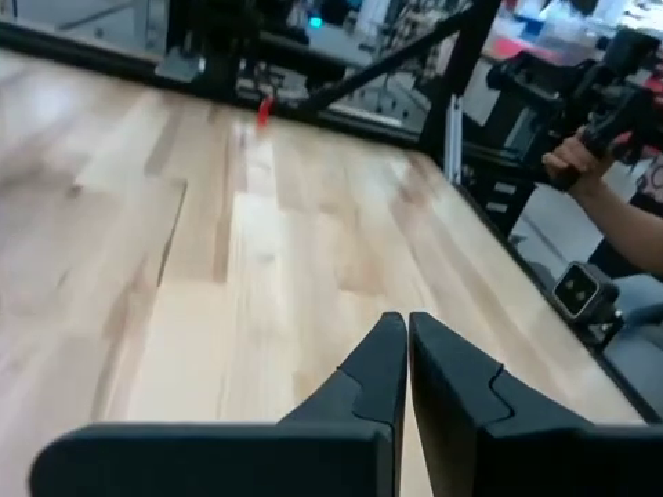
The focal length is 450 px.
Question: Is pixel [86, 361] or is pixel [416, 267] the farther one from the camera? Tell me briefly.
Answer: It's pixel [416, 267].

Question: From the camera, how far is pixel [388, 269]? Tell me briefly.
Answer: It's roughly 39.3 centimeters from the lens.

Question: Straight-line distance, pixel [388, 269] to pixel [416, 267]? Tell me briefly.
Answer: Just about 3.1 centimeters.

